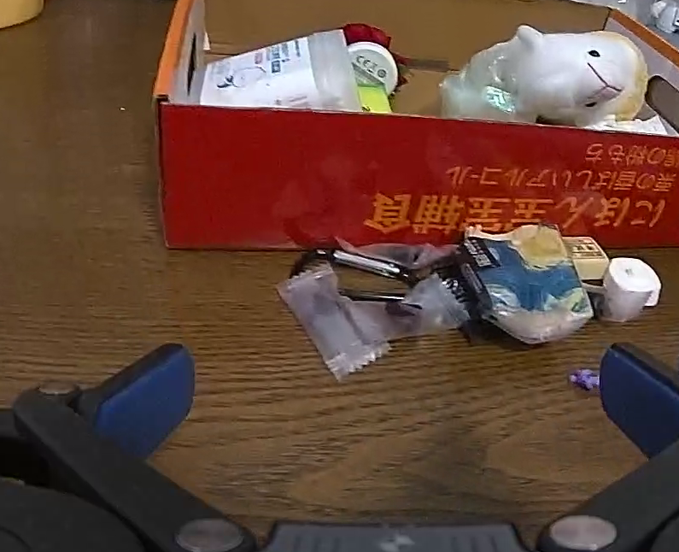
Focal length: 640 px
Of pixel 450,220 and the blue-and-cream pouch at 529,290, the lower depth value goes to the blue-and-cream pouch at 529,290.
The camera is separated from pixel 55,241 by 27 cm.
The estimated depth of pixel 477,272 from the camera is 25 cm.
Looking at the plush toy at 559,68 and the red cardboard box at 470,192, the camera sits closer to the red cardboard box.
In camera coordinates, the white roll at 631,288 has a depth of 27 cm.
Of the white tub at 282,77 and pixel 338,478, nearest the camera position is pixel 338,478.
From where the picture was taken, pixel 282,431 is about 21 cm away.
